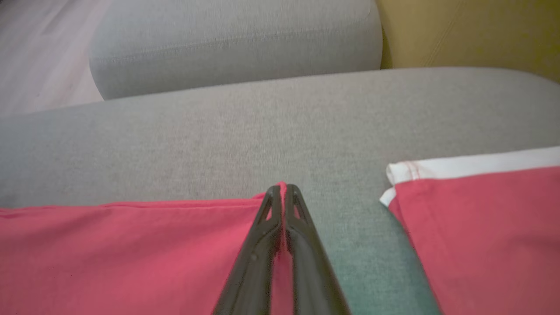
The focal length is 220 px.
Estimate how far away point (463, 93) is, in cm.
21.5
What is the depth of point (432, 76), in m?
0.235
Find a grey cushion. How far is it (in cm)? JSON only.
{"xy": [172, 45], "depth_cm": 34.7}
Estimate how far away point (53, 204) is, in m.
0.179
